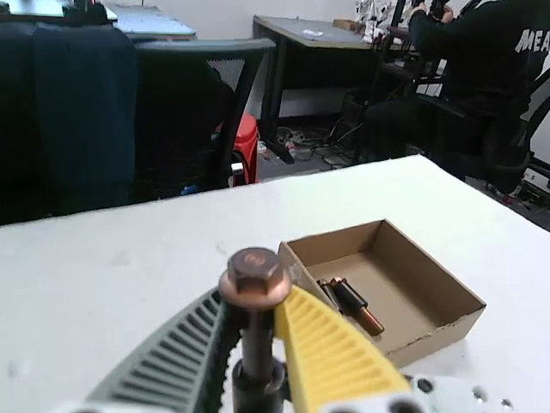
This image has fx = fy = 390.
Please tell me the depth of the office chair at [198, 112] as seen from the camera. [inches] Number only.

27.4

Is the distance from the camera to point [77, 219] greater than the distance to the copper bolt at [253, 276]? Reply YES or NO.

YES.

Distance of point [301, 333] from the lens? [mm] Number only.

92

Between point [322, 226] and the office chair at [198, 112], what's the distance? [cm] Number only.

33.0

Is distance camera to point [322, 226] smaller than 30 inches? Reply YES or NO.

YES.

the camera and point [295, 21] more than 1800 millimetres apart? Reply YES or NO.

YES.

